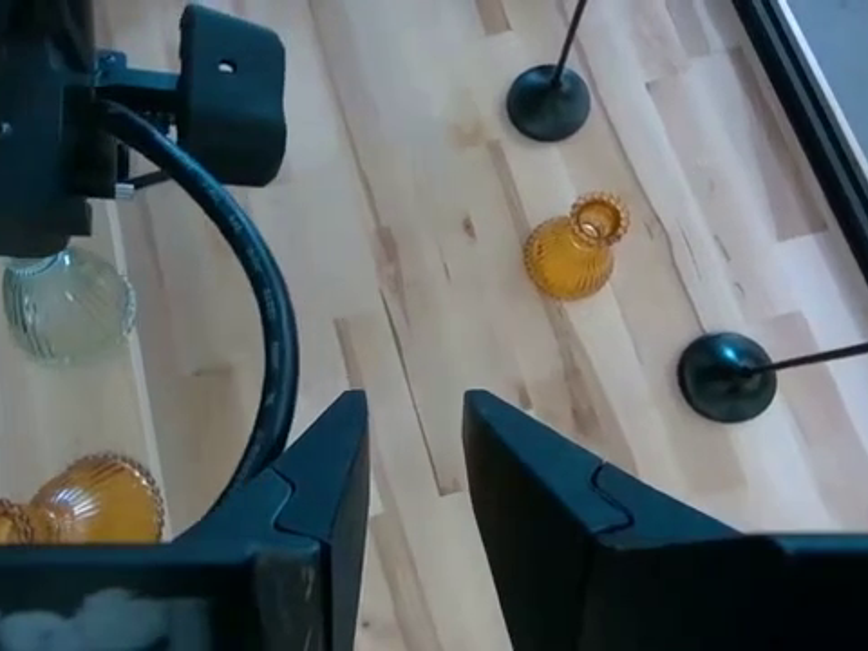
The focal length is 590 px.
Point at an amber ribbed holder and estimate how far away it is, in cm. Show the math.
Position in the image: (568, 261)
Endpoints: (560, 217), (605, 283)
Size in pixels = sqrt((605 - 560)^2 + (283 - 217)^2) = 80 px
Physical size ≈ 6.2 cm
Depth = focal length * physical size / size in pixels = 590 * 6.2 / 80 = 45.7 cm
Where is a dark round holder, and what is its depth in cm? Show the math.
Position in the image: (548, 107)
Endpoints: (509, 93), (588, 113)
Size in pixels = sqrt((588 - 509)^2 + (113 - 93)^2) = 81 px
Physical size ≈ 6.7 cm
Depth = focal length * physical size / size in pixels = 590 * 6.7 / 81 = 48.8 cm
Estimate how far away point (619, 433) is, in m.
0.442
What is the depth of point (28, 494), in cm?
32.4
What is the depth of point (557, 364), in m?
0.456
